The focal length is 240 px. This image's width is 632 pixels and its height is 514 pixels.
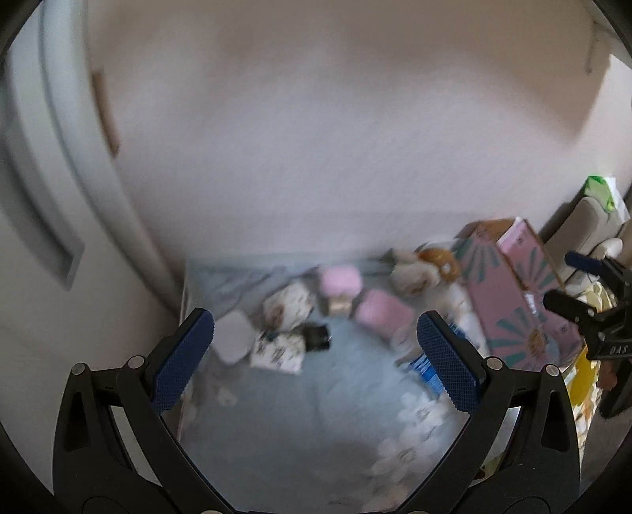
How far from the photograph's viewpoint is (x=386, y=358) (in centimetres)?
30.2

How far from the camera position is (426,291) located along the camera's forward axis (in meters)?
0.347

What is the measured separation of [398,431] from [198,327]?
289 millimetres

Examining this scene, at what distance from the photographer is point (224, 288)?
1.060 feet

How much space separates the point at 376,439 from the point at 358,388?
0.074 meters

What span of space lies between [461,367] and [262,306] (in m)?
0.283

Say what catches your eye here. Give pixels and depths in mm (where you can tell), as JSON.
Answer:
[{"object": "grey cushion", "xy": [593, 214]}, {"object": "cloth", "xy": [300, 411], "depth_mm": 250}, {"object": "green packet", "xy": [600, 192]}, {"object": "box", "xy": [510, 308], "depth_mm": 276}]

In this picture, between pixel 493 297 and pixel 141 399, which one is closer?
pixel 141 399

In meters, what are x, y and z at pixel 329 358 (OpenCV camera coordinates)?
(0.020, 0.130, 0.298)

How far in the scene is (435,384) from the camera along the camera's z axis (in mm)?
271

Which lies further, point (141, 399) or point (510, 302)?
point (510, 302)

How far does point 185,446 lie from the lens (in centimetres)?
19.5

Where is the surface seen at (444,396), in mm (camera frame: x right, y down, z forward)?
(186, 197, 267)

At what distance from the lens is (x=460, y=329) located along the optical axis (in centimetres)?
33.5

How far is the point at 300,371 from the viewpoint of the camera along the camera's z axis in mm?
282

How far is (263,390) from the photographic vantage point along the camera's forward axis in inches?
10.20

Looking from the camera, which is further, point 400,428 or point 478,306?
point 478,306

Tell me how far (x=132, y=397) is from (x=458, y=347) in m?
0.108
